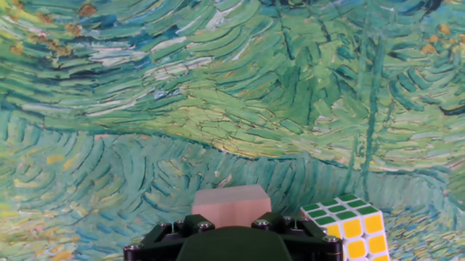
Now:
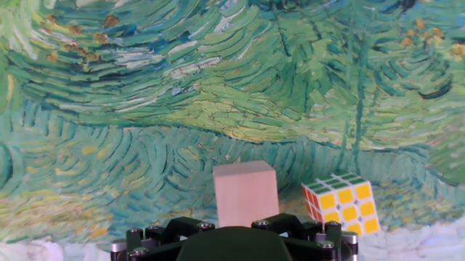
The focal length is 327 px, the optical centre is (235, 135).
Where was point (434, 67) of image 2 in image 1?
[459, 78]
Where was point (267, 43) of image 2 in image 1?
[268, 43]
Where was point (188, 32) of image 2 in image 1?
[176, 27]
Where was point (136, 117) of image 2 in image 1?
[110, 123]
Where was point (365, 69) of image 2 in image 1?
[379, 79]
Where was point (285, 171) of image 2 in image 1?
[283, 192]
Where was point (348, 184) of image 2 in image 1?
[355, 213]
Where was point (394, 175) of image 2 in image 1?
[408, 202]
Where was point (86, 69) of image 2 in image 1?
[55, 64]
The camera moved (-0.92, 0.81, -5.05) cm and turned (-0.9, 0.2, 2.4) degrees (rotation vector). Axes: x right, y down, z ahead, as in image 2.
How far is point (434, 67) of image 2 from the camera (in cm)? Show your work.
In image 1: (459, 78)
Lens distortion: small
Without the rotation = (459, 78) rotated by (0.9, -0.2, -2.4) degrees = (455, 64)
Shift in x = 455 − 434 = 21 px
Pixels from centre = 455 − 235 = 220 px
Depth = (focal length × move right − pixels from centre × move ahead) / shift = (327 × (-0.92) − 220 × (-5.05)) / 21 = (-300.84 − (-1111)) / 21 = 810.16 / 21 = 38.6 cm
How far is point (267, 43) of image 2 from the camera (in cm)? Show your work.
In image 1: (268, 43)
Lens distortion: small
Without the rotation = (268, 43) rotated by (0.9, -0.2, -2.4) degrees = (263, 36)
Shift in y = 36 − 43 = -7 px, too small to triangulate
Depth by eye ≈ 35.8 cm
